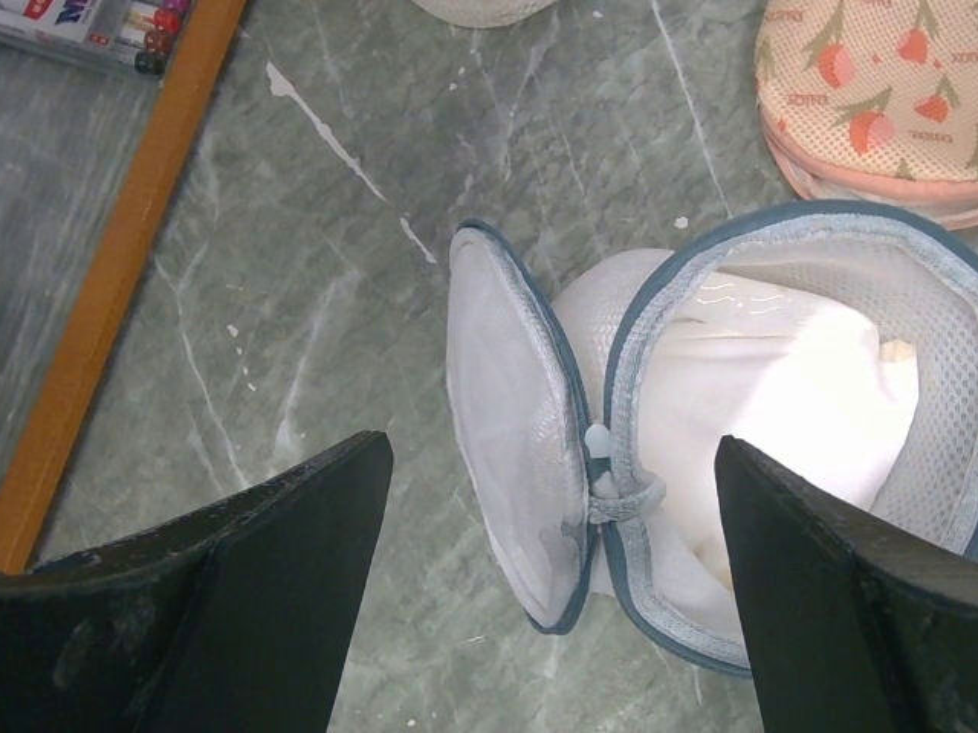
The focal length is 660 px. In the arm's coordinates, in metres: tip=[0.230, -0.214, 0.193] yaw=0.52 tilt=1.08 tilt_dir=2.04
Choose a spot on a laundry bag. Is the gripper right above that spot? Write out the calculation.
Laundry bag: pixel (560, 365)
Where the gripper would land: (546, 458)
Offset right in the picture ≈ 0.003 m
Offset up in the picture ≈ 0.026 m
Picture right, in the arm's axes = (cos(yaw), sin(yaw)) = (cos(0.52), sin(0.52)) = (0.868, 0.497)
Picture up, in the arm's axes = (-sin(yaw), cos(yaw)) = (-0.497, 0.868)
Move = offset right × picture right + offset up × picture up = 0.003 × (0.868, 0.497) + 0.026 × (-0.497, 0.868) = (-0.010, 0.024) m
Target = tip + move = (0.230, -0.214) + (-0.010, 0.024) = (0.220, -0.190) m
Distance to move = √((-0.010)² + 0.024²) = 0.026 m
Lined up (within 0.02 m)? 0.026 ≥ 0.02, so no
